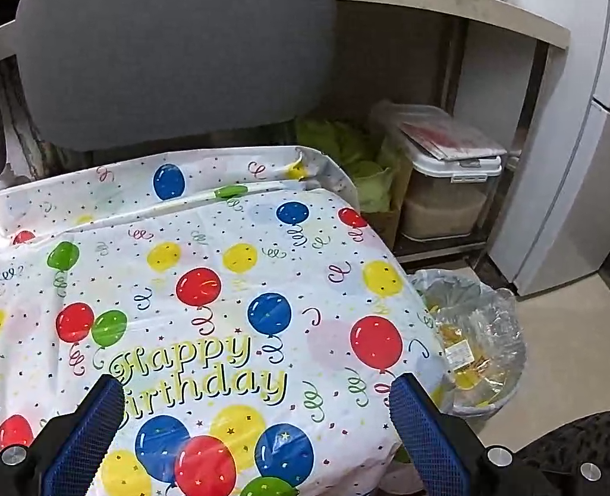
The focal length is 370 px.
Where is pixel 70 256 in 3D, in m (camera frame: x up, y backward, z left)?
(-0.004, -0.347, 0.259)

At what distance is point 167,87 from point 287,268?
0.26 meters

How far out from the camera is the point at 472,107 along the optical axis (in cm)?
96.0

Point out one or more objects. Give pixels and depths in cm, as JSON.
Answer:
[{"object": "bin", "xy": [482, 326], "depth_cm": 56.7}]

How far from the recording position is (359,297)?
1.046 feet

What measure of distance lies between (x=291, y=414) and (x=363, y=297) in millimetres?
124

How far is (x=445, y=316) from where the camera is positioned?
62.2cm

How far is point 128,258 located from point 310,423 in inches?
9.98

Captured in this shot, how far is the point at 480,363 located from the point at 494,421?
0.27 m

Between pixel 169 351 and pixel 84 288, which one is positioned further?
pixel 84 288

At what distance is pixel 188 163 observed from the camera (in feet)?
1.53

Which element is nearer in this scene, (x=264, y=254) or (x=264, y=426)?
(x=264, y=426)

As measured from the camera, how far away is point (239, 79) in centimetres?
39.9

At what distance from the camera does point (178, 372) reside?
25.9 centimetres

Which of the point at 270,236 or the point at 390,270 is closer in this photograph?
the point at 390,270

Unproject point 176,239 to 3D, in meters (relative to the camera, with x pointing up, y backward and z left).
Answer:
(0.010, -0.384, 0.139)

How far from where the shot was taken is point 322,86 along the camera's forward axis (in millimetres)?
427

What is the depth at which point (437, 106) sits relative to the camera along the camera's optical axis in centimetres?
106.0
